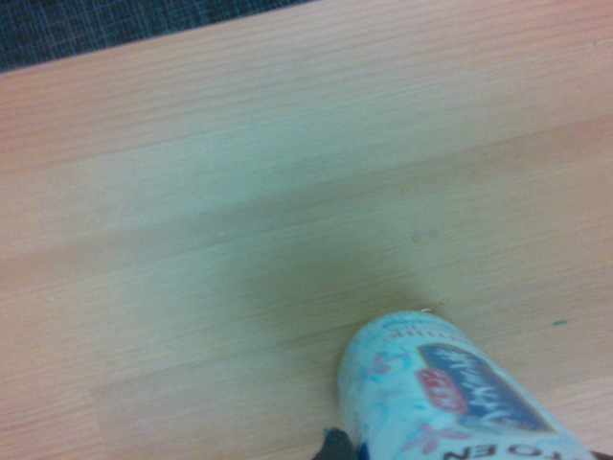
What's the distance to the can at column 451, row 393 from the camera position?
5.3in
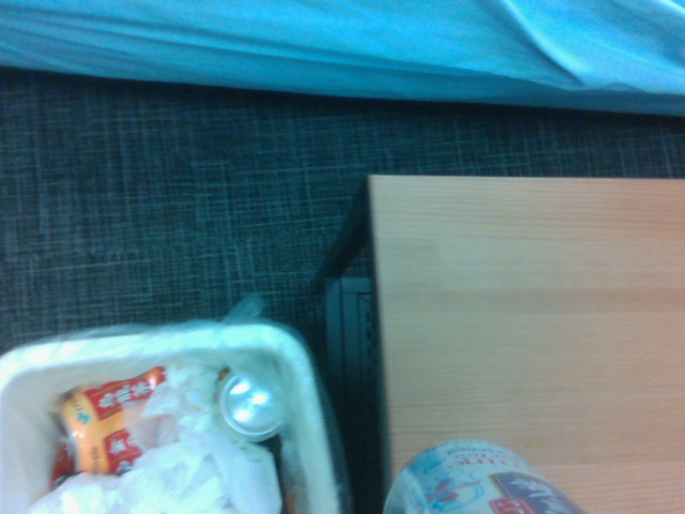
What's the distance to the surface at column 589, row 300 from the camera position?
14.8in
